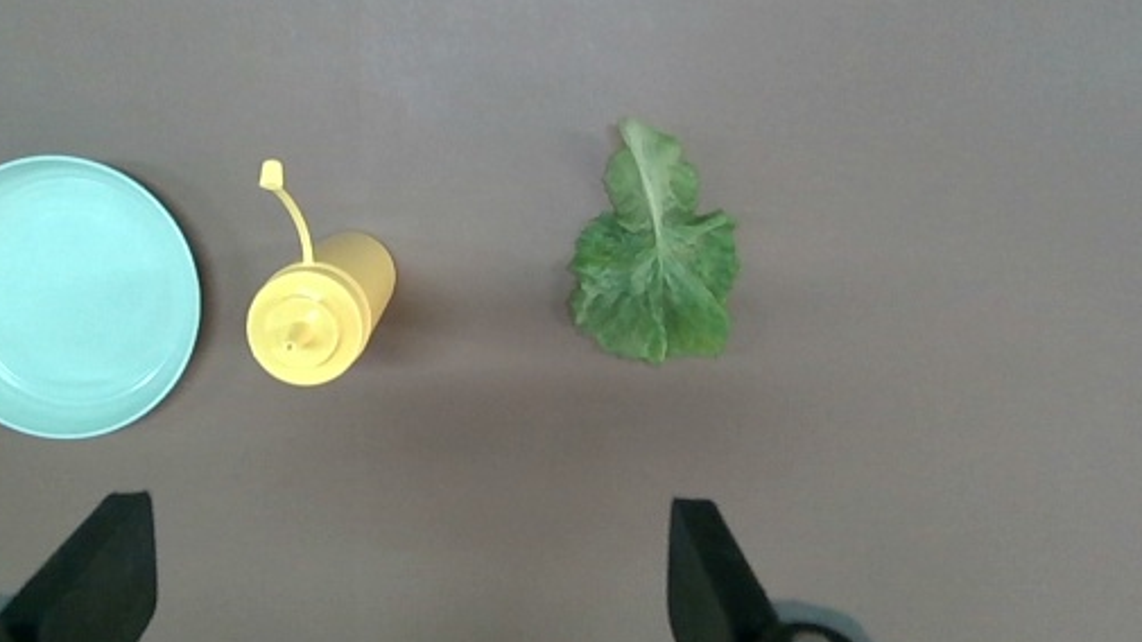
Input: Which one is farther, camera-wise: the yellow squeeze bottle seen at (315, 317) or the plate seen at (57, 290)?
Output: The more distant is the plate.
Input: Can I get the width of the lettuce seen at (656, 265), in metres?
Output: Roughly 0.106 m.
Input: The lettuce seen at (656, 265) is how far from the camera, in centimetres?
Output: I'd estimate 59.8 cm.
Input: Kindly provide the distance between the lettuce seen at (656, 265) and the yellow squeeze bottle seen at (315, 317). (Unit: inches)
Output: About 10.1 in.
